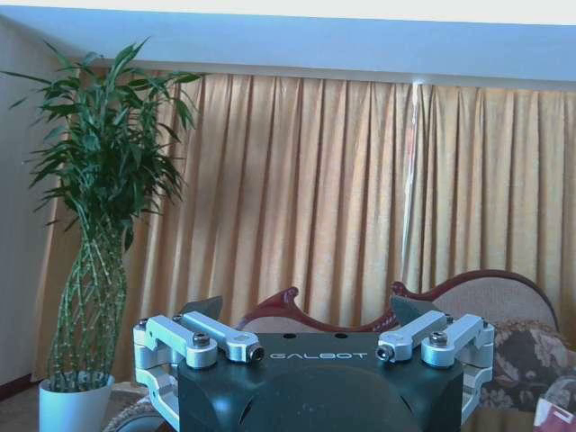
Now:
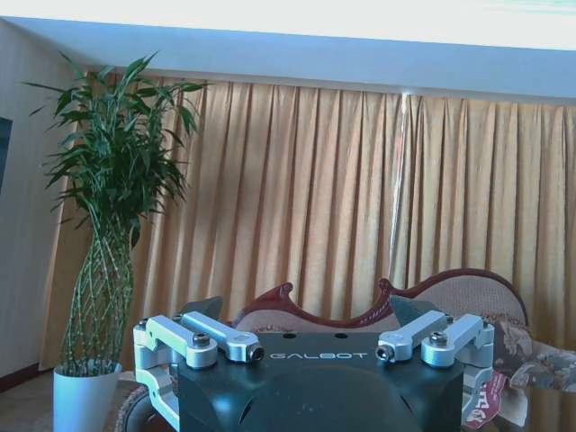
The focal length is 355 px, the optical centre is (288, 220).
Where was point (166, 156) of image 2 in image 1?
[161, 151]
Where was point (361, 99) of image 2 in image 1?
[369, 90]
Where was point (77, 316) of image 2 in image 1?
[65, 326]
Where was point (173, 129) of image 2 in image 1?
[170, 124]
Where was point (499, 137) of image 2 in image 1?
[518, 127]
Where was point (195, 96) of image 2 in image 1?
[193, 90]
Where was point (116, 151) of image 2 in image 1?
[105, 147]
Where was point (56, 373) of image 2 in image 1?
[42, 388]
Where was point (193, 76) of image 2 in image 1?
[190, 69]
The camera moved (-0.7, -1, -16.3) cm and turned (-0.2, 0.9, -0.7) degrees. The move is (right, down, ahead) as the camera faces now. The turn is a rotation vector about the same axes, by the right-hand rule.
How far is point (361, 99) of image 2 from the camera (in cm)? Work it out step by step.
Match in image 1: (369, 90)
Lens distortion: small
Corrected for the turn = (369, 90) rotated by (0.2, -0.9, 0.7) degrees = (365, 90)
Shift in y = 90 - 99 = -9 px, too small to triangulate
Depth ≈ 269.5 cm
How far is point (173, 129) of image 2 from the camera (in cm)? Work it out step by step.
Match in image 1: (170, 124)
Lens distortion: small
Corrected for the turn = (170, 124) rotated by (0.2, -0.9, 0.7) degrees = (165, 121)
Shift in x = 165 - 173 = -8 px, too small to triangulate
Depth ≈ 270.8 cm
